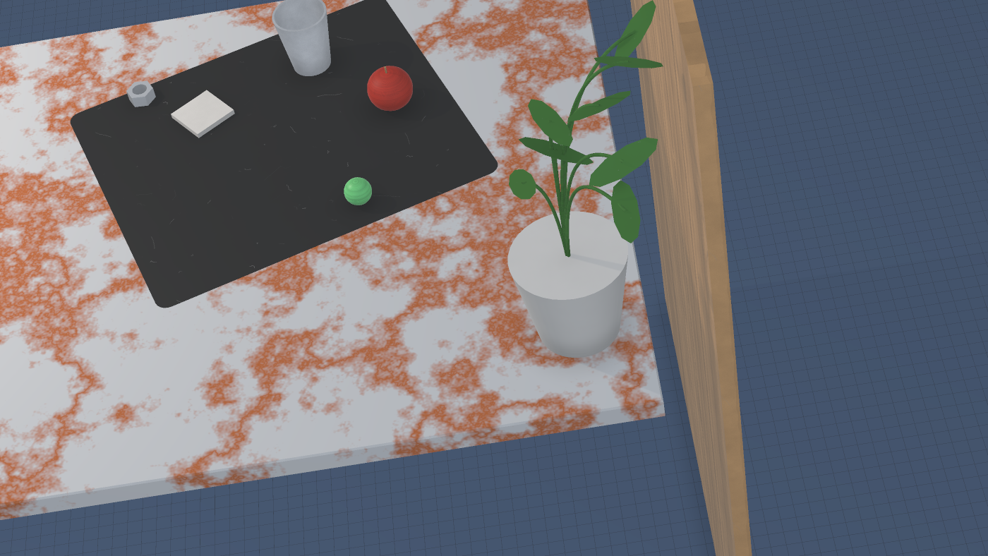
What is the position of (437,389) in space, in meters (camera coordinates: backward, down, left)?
(-2.475, 0.131, 0.066)

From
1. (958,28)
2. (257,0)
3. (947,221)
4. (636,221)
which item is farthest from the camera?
(257,0)

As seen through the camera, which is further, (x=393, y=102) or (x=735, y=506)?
(x=393, y=102)

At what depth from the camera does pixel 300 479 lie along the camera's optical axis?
3.389 metres

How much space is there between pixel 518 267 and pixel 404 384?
203 millimetres

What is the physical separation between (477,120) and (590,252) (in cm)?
42.4

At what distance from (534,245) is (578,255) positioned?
0.055m

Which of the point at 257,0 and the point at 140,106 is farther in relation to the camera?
the point at 257,0

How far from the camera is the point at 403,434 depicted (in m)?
2.436

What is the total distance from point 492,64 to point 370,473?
821 mm

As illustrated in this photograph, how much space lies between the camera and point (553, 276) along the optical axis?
2401mm

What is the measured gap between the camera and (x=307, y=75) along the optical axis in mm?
2885

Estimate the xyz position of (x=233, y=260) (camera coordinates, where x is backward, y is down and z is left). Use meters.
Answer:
(-2.665, -0.023, 0.328)

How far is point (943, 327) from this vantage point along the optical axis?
3.420 metres

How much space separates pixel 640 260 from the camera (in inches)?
142.15

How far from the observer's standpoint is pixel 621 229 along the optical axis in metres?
2.177

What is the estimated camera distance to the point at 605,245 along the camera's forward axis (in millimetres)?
2423

